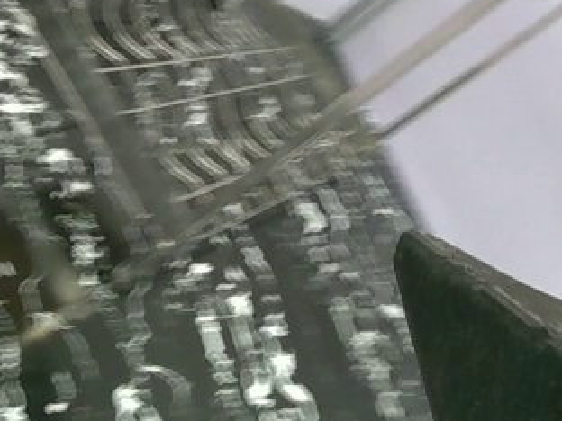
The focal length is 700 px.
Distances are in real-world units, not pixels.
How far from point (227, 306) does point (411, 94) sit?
1.790 ft

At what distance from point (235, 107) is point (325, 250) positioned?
184mm

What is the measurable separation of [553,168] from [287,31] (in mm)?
378

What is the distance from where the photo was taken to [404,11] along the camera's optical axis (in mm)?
1047

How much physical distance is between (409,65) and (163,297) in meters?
0.278

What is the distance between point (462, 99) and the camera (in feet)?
3.234

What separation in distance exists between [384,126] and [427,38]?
0.689 metres

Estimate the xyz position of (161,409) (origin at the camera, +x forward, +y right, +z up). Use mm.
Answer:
(498, -85, -139)

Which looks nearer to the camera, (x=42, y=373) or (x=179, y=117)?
(x=42, y=373)

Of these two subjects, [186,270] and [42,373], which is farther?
[186,270]

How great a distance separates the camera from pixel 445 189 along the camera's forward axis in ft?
3.270

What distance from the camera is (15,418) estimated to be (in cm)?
41.2

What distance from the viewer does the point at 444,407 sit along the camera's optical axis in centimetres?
12.8

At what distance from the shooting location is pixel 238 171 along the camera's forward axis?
2.340 ft

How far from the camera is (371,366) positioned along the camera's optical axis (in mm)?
721

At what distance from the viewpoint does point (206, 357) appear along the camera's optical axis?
554 millimetres

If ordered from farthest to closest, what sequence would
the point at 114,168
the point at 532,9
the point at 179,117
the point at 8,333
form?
the point at 532,9, the point at 179,117, the point at 114,168, the point at 8,333

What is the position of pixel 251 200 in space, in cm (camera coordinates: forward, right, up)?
(70.1, -3.1, 1.1)

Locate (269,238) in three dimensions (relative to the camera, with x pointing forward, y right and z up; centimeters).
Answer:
(69.5, -1.3, -2.6)

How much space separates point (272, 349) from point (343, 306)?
13.6cm

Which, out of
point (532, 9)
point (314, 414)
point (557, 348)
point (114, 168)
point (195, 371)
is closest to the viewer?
point (557, 348)

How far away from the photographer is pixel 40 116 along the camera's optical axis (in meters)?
0.543

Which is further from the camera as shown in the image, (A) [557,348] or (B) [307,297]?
(B) [307,297]
